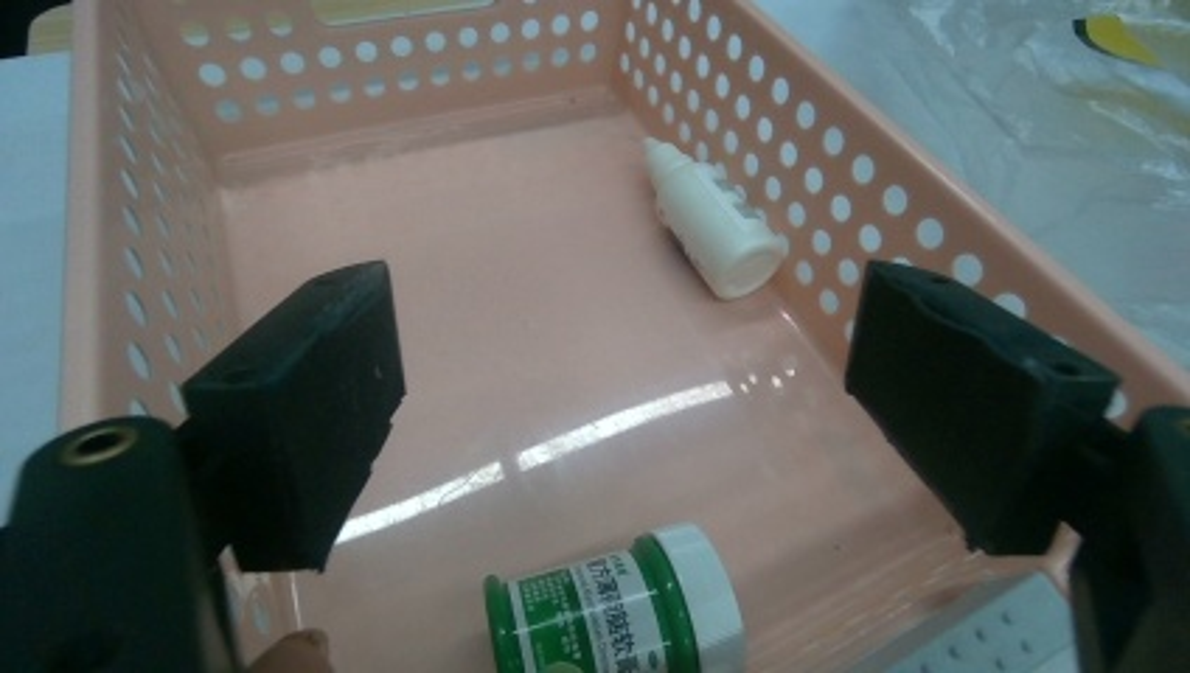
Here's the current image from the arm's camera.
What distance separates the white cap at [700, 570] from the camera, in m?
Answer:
About 0.144 metres.
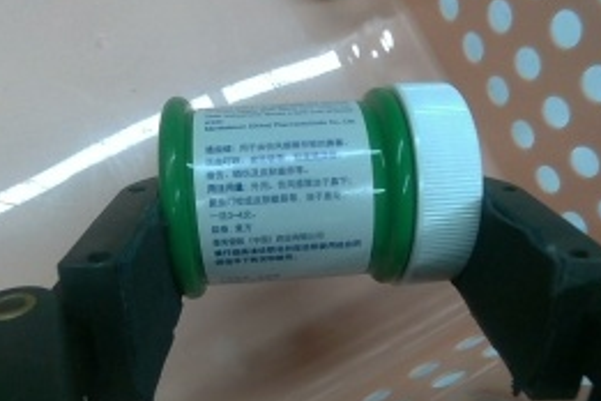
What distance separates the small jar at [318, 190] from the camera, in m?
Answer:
About 0.083 metres.
